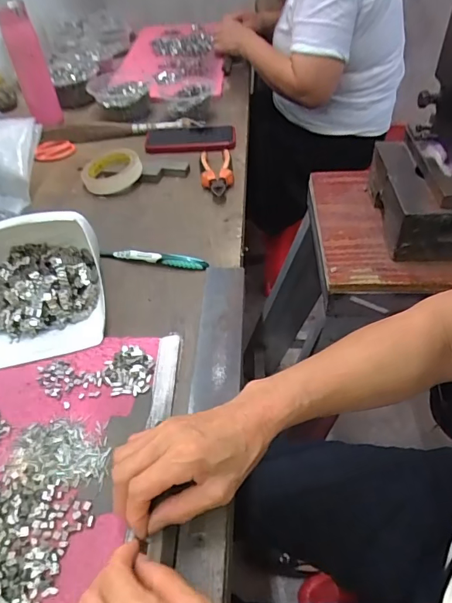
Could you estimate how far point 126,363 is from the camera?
45.7 centimetres

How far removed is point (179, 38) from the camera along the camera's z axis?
1.357 m

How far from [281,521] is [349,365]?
0.244m

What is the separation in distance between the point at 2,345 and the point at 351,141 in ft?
3.288

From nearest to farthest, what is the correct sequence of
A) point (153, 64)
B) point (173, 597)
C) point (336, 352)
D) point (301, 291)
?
point (173, 597) → point (336, 352) → point (301, 291) → point (153, 64)

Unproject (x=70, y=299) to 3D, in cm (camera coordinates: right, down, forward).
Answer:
(-18.3, -0.2, 52.2)

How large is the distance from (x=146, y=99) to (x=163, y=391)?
2.356 ft

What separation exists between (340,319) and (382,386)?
25.8 centimetres

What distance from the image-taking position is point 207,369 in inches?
18.23

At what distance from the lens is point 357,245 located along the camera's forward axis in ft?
2.129

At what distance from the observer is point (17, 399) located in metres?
0.441

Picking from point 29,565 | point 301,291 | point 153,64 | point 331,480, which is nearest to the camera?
point 29,565

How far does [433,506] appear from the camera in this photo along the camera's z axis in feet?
1.481

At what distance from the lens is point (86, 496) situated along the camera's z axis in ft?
1.216

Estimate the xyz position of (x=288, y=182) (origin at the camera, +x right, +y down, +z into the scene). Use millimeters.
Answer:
(172, -325, 1216)

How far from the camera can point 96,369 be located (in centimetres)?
46.1

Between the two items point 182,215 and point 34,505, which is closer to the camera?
point 34,505

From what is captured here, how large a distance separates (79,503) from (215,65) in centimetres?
107.8

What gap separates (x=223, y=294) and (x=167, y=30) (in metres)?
1.135

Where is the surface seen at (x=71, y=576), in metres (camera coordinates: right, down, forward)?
(-0.115, 0.204, 0.329)

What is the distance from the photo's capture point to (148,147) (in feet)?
2.638

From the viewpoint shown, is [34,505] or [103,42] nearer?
[34,505]

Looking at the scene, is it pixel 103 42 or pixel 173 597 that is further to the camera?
pixel 103 42
